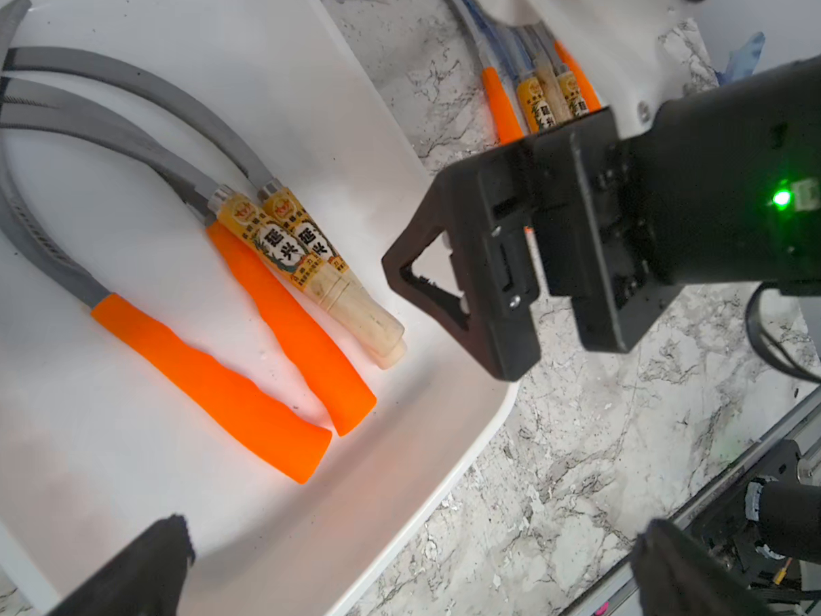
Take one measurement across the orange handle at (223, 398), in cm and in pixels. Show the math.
Real span ≈ 14.5 cm
Edges: (91, 313), (319, 460)
Apparent span = √((319 - 91)² + (460 - 313)²) = 271 px
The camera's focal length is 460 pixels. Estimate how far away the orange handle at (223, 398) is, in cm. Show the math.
Depth = focal length × real span / apparent span = 460 × 14.5 / 271 = 24.6 cm
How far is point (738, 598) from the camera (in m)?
0.064
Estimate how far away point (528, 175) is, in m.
0.141
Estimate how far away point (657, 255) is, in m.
0.139
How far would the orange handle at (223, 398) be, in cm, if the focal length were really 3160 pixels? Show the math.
Depth = focal length × real span / apparent span = 3160 × 14.5 / 271 = 169.1 cm
